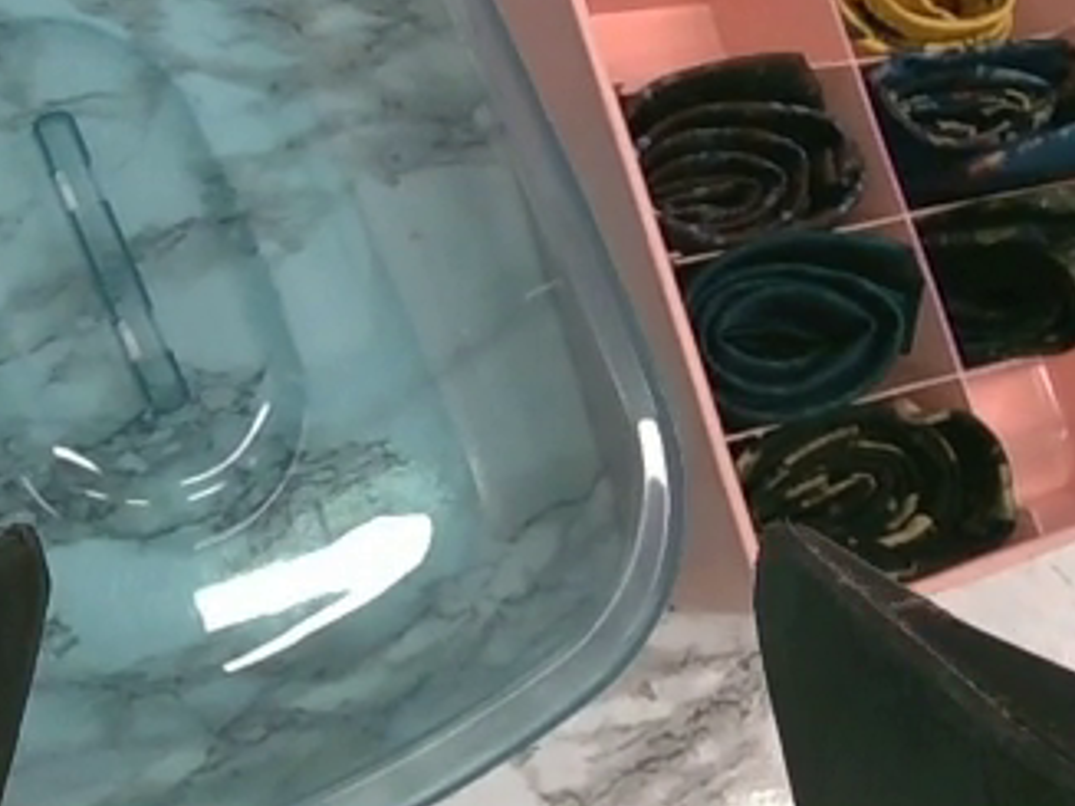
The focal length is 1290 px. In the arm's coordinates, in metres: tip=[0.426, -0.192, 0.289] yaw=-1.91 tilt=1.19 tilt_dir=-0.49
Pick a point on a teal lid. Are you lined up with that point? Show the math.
Teal lid: pixel (54, 143)
Going straight down, the gripper lands at: (114, 694)
Gap right in the image ≈ -0.032 m
Gap up in the image ≈ 0.175 m
Image right, in the arm's axes = (cos(yaw), sin(yaw)) = (cos(-1.91), sin(-1.91)) = (-0.333, -0.943)
Image up, in the arm's axes = (-sin(yaw), cos(yaw)) = (0.943, -0.333)
Move = gap right × image right + gap up × image up = -0.032 × (-0.333, -0.943) + 0.175 × (0.943, -0.333) = (0.176, -0.028) m
Goal = tip + move = (0.426, -0.192) + (0.176, -0.028) = (0.602, -0.220) m
Distance to move = √(0.176² + (-0.028)²) = 0.178 m
Lined up (within 0.02 m)? 0.178 ≥ 0.02, so no
